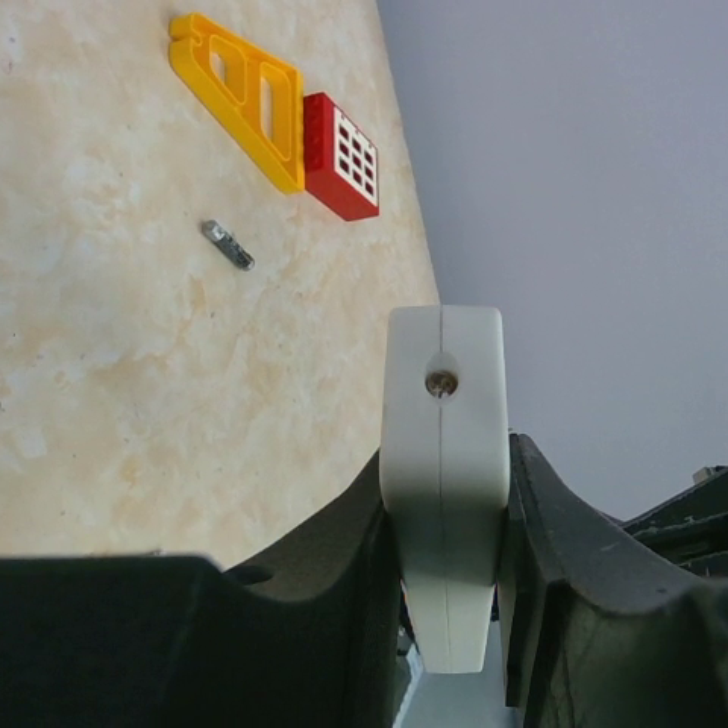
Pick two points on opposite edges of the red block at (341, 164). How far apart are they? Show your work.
Physical size ≈ 8.8 cm
Edge pixels: (341, 108), (341, 217)
Size in the image = 217 - 108 = 109 px
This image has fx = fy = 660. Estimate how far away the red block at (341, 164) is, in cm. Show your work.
Distance = focal length × physical size / size in the image = 660 × 8.8 / 109 = 53.3 cm
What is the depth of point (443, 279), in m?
0.86
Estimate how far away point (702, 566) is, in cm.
19.8
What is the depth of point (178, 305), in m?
0.37
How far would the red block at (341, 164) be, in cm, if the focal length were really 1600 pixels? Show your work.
Distance = focal length × physical size / size in the image = 1600 × 8.8 / 109 = 129.2 cm
